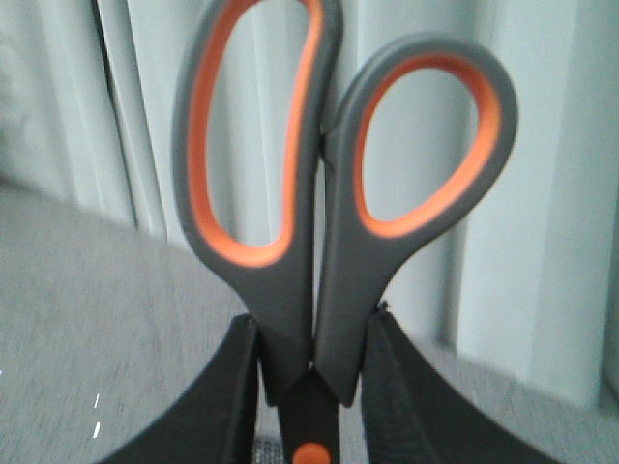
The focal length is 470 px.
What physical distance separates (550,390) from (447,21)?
34.9 cm

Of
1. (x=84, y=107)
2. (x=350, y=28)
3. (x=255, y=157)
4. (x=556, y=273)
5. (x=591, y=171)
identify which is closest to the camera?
(x=591, y=171)

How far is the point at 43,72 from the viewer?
0.70 meters

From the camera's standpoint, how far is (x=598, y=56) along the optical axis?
1.079ft

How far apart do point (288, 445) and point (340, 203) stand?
0.06m

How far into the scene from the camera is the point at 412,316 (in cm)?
52.3

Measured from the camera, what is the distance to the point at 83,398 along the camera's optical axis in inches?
16.77

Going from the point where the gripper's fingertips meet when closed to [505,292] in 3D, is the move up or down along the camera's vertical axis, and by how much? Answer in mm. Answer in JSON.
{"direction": "down", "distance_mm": 33}

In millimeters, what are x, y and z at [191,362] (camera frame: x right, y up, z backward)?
(-121, -139, -472)

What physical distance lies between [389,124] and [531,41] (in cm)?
13.4

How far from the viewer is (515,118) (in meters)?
0.12

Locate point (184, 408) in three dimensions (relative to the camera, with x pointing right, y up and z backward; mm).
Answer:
(-20, -29, -75)

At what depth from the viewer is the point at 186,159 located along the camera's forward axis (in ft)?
0.34

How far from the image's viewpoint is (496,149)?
0.12m

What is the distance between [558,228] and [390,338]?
0.34 metres

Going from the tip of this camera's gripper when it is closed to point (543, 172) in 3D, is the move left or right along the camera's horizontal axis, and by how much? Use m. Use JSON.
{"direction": "right", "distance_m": 0.179}

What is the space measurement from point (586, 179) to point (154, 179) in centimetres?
52.7

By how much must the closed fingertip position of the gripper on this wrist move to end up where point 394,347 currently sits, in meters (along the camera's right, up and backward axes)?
(0.015, 0.007, 0.025)

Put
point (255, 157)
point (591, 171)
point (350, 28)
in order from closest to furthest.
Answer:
point (591, 171), point (350, 28), point (255, 157)

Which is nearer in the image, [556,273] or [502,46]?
[502,46]

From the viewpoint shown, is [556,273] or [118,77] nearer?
[556,273]

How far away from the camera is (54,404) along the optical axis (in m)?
0.42

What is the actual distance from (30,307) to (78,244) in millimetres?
152

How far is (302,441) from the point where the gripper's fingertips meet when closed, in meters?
0.02

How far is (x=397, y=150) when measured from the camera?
1.488 ft

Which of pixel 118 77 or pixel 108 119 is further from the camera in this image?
pixel 108 119

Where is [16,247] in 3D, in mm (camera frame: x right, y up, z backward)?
(-416, -36, -671)
